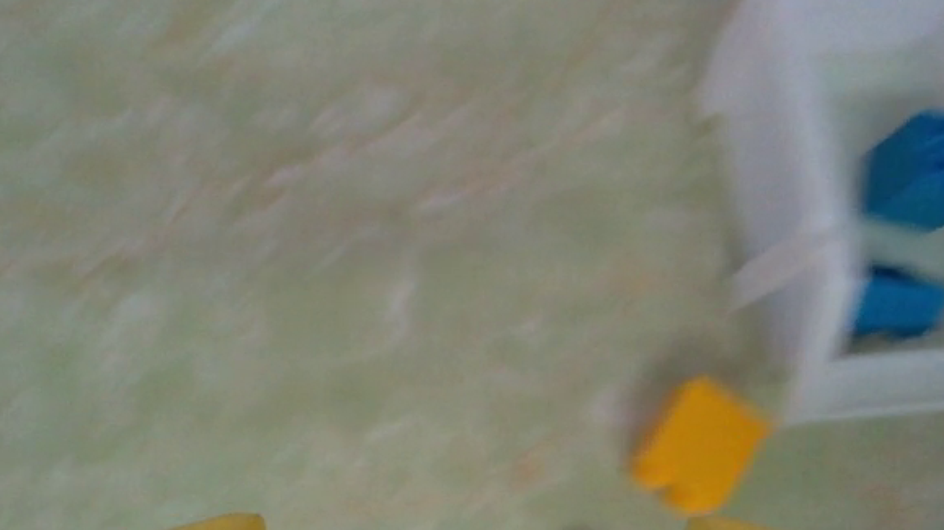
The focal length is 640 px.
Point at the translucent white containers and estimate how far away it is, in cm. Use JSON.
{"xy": [794, 162], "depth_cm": 21.7}
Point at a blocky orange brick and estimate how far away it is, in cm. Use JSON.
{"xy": [700, 441], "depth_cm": 23.1}
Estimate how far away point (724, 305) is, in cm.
27.5
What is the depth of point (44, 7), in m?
0.32
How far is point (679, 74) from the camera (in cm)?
30.3
